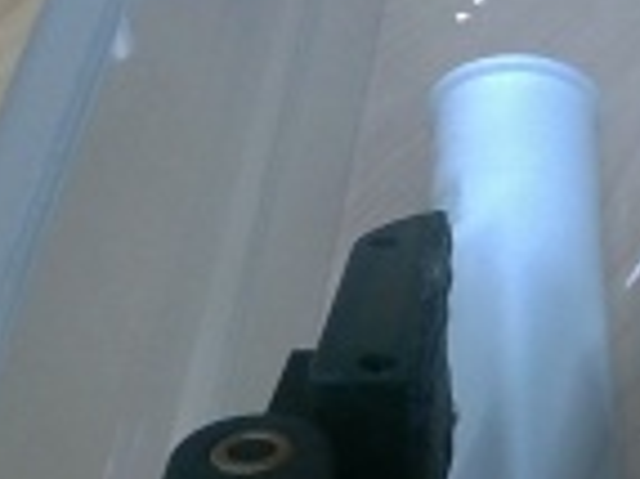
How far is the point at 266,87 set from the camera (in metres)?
0.165

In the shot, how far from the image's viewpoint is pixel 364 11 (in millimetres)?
189

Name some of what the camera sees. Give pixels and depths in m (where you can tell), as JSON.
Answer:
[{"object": "white cylinder", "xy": [525, 405], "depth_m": 0.110}, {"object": "clear plastic case", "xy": [203, 181]}]

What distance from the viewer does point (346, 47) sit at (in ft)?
0.612

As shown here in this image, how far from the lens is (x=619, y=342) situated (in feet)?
0.421

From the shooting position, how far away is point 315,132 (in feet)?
0.579

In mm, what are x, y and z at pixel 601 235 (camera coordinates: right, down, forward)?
(44, -1, 145)

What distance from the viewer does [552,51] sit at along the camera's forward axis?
0.548ft

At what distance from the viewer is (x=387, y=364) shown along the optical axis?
78 millimetres

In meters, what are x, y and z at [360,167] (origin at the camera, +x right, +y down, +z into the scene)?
(0.008, -0.012, 0.171)

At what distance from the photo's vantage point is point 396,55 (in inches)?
7.12
